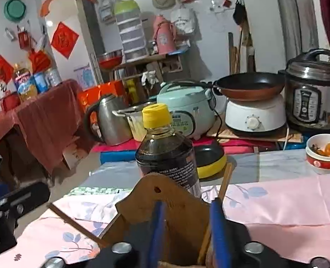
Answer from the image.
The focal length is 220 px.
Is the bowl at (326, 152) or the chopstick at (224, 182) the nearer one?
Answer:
chopstick
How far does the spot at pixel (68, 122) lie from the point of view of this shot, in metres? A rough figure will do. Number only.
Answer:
1.9
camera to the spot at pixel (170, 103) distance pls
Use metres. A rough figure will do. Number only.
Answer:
0.8
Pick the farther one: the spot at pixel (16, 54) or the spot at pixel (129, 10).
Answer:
spot at pixel (16, 54)
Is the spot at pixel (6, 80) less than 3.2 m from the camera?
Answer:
Yes.
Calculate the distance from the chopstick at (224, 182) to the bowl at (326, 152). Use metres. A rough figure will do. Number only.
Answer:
0.4
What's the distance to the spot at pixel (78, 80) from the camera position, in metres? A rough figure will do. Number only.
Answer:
2.3
